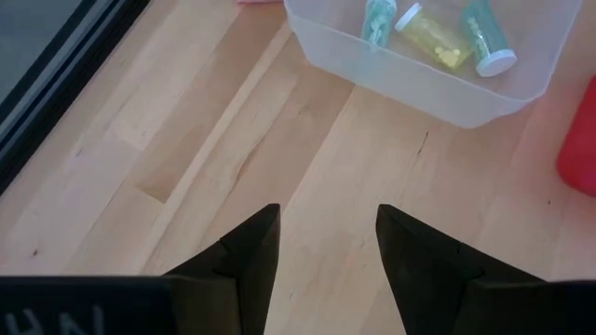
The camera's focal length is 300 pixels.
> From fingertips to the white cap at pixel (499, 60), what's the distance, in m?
0.223 m
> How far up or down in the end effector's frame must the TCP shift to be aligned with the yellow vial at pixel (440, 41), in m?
0.073 m up
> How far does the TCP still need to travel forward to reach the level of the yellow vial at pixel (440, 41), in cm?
19.4 cm
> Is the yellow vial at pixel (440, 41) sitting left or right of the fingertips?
Right
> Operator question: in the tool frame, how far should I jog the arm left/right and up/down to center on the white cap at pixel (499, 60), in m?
0.148 m right and 0.056 m up
